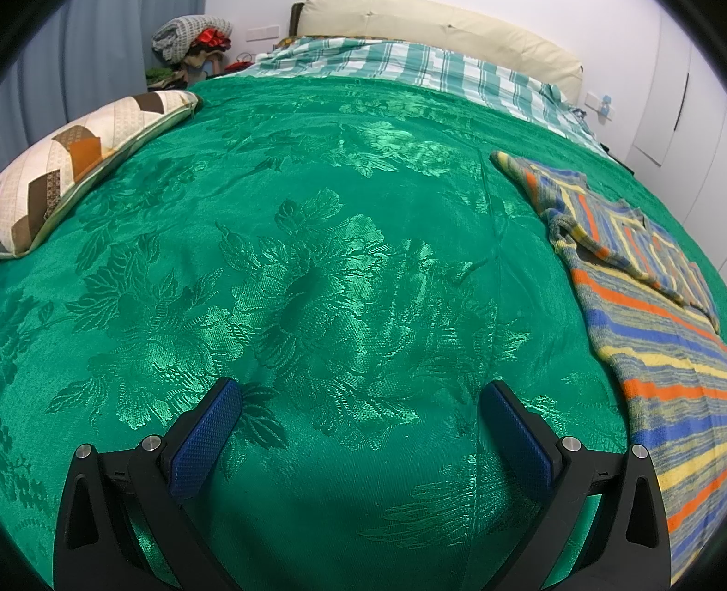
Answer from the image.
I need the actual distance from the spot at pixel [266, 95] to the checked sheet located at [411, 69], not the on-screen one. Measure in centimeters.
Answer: 91.5 centimeters
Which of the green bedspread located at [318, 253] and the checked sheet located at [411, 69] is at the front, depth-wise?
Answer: the green bedspread
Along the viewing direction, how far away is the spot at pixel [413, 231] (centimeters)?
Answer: 14.9 centimeters
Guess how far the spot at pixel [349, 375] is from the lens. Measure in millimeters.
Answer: 101 millimeters
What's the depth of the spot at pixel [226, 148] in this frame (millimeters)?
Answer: 221 millimeters
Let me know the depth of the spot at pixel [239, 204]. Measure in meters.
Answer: 0.154 meters
